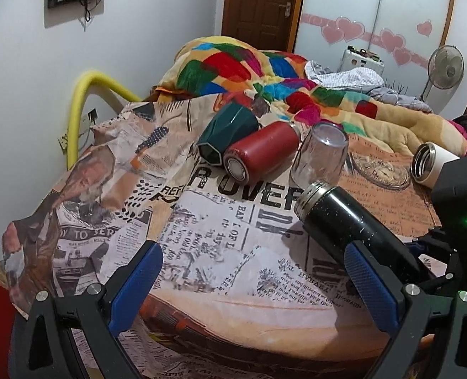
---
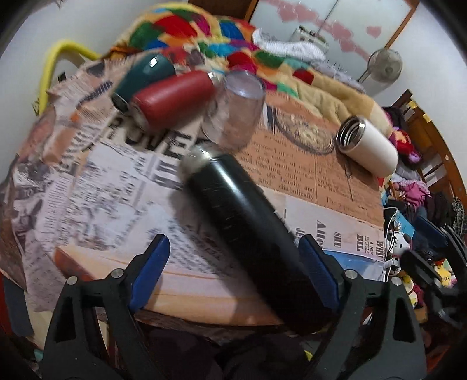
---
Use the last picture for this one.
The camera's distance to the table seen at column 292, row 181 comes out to 243 mm.
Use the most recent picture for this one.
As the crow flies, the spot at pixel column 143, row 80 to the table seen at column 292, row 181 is 248 mm.
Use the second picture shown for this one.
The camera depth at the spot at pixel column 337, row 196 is 258 mm.
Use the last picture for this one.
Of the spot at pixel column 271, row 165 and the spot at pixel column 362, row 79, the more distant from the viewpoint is the spot at pixel column 362, row 79.
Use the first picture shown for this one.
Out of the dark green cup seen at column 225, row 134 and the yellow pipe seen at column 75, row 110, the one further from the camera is the yellow pipe.
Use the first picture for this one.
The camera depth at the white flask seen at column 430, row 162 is 264 mm.
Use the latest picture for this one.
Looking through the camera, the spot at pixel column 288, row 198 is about 230 mm away.
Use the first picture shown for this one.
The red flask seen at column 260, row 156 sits 280 mm from the camera.
